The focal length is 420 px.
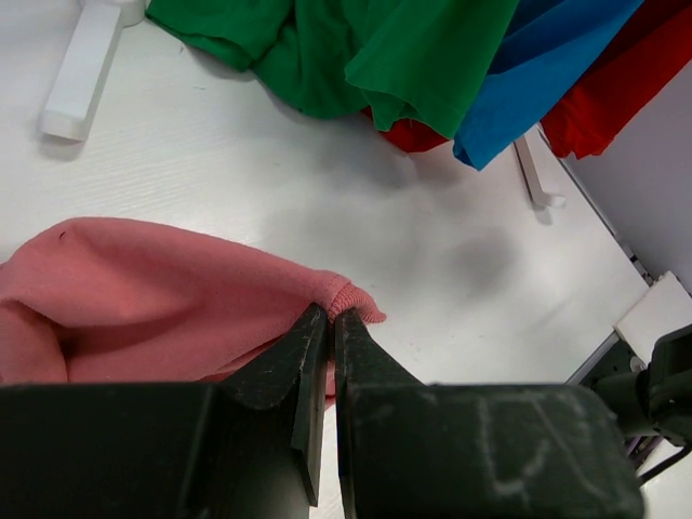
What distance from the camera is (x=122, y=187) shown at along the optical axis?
0.352m

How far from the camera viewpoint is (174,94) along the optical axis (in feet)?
1.340

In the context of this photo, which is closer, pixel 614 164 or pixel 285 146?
pixel 285 146

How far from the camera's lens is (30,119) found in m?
0.343

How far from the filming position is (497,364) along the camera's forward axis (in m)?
0.437

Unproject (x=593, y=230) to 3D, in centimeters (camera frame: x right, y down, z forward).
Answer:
(34.9, -5.0, 60.1)

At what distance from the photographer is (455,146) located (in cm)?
36.3

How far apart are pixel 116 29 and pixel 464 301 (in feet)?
1.420

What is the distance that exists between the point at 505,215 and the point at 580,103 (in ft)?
0.714

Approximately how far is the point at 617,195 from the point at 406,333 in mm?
458

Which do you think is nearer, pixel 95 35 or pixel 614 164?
pixel 95 35

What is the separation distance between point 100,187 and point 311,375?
0.333 m

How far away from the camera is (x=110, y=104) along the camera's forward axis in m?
0.377

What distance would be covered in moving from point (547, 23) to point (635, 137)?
0.428 m

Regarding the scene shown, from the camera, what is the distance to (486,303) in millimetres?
464

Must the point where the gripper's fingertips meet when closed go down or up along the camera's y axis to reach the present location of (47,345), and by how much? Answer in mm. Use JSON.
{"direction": "down", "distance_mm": 27}

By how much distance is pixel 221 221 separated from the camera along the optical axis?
37.6cm

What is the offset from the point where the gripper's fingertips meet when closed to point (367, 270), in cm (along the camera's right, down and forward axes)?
(2.4, -1.1, 26.8)

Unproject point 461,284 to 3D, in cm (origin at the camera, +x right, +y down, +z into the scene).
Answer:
(12.2, 2.1, 46.0)

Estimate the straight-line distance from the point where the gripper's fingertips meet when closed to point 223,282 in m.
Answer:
0.054

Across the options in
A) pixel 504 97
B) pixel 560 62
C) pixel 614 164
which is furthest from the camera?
pixel 614 164

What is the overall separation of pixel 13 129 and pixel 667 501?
28.59 inches

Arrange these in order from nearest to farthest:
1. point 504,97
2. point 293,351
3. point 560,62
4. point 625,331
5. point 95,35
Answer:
point 293,351 → point 560,62 → point 504,97 → point 95,35 → point 625,331

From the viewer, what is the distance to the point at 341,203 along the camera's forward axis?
1.436 ft

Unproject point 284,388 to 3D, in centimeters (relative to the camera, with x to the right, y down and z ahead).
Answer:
(-1.1, 2.2, 7.5)

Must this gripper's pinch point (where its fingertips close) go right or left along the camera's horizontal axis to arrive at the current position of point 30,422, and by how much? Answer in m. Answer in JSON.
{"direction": "left", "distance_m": 0.018}
